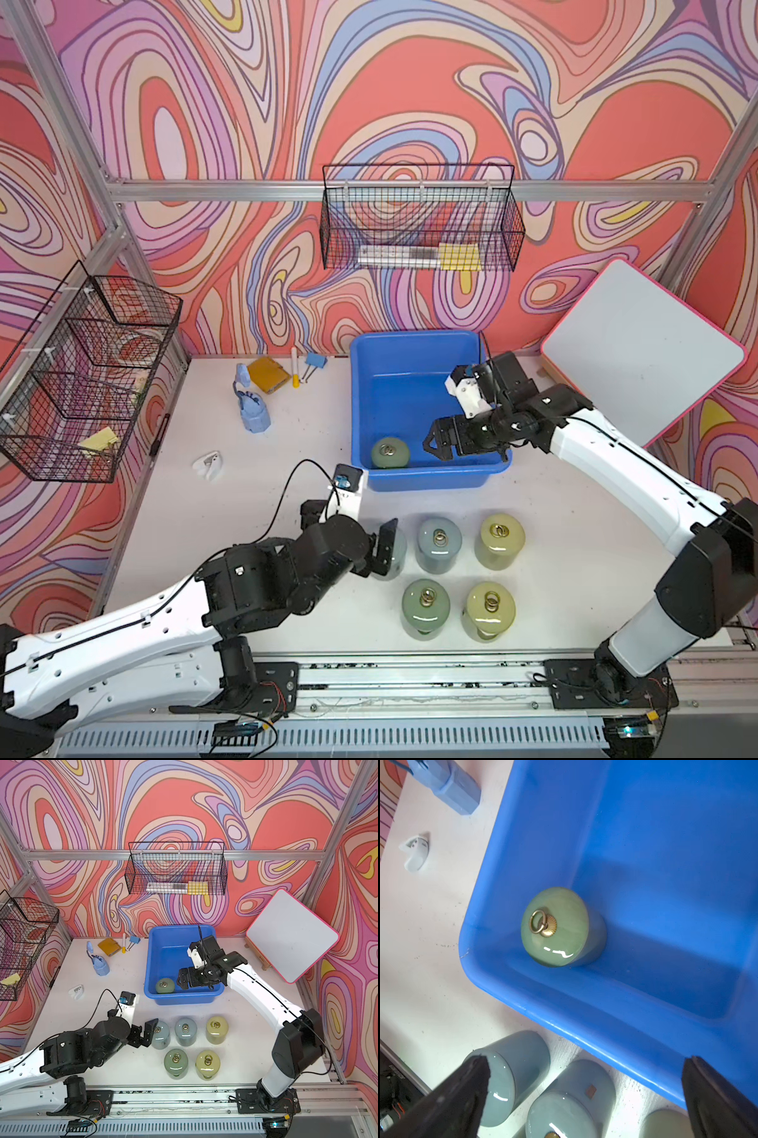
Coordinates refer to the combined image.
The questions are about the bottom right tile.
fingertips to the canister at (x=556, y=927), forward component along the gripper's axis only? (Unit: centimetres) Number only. 13.7
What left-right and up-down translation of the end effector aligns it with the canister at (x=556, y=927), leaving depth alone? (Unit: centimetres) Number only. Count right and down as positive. -3.6, -1.0
